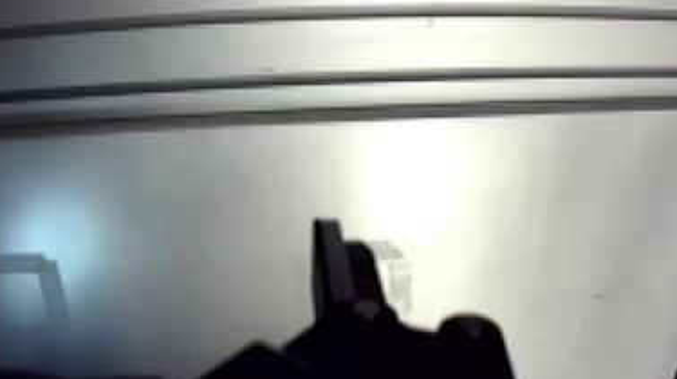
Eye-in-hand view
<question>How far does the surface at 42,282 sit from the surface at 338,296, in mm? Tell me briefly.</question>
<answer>roughly 485 millimeters</answer>
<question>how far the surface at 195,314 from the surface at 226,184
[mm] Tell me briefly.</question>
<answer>I'd say 129 millimeters.</answer>
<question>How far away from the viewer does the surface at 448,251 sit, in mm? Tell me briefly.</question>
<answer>Estimated at 587 millimeters.</answer>
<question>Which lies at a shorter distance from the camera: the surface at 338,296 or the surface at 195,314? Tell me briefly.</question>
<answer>That's the surface at 338,296.</answer>
